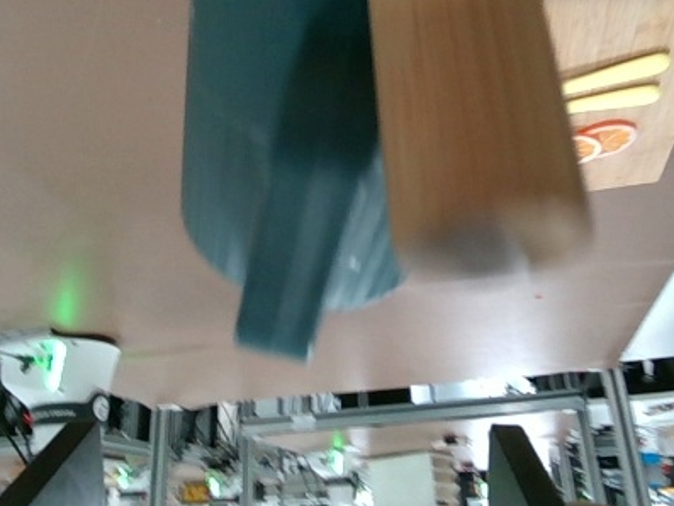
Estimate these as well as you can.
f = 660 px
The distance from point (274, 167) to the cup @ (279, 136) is 0.6 cm.
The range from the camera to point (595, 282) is 101.1 cm.
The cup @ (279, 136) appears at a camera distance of 11.5 cm.
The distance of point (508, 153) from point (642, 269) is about 98.8 cm.
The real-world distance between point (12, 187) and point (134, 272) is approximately 25.3 cm.
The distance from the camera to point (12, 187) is 64.9 cm.
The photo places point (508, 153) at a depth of 7.2 cm.
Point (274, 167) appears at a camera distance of 11.8 cm.
